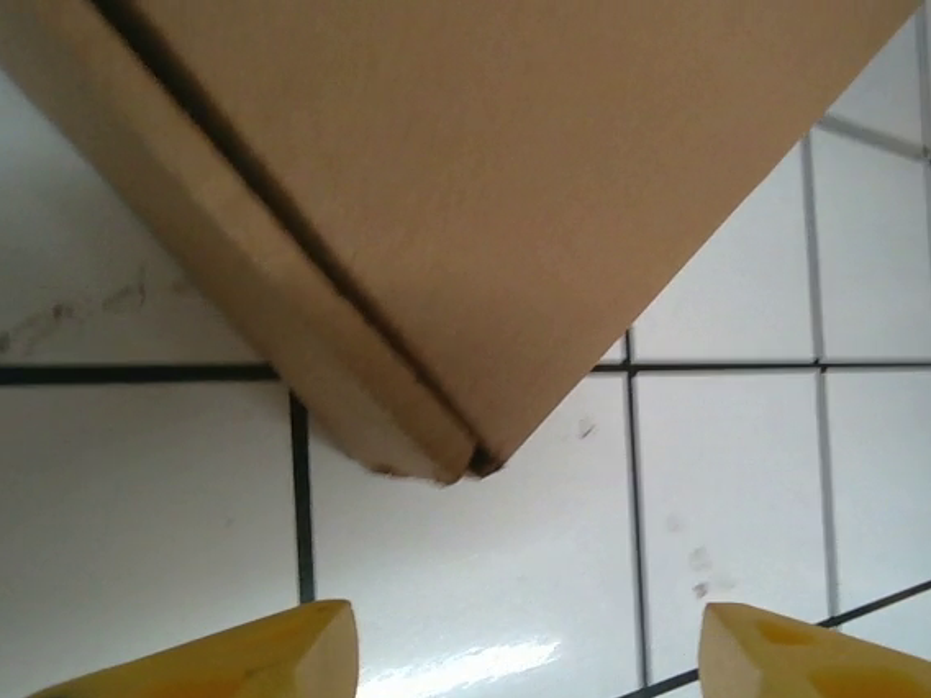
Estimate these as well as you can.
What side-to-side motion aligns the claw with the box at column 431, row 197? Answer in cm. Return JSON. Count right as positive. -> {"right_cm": -1.6}
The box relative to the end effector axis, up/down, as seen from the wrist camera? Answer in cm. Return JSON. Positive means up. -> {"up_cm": 5.4}
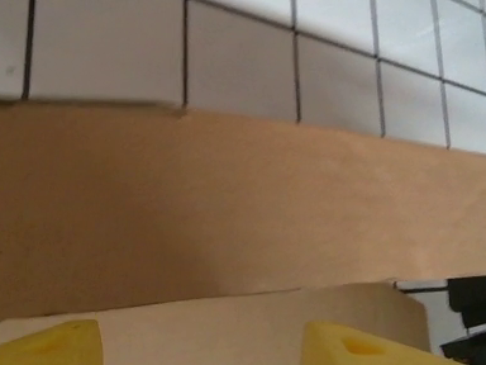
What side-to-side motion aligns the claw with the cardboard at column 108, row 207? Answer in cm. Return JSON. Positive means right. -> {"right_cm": -1.9}
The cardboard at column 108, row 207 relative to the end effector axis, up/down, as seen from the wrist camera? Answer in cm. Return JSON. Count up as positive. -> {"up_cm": 1.7}
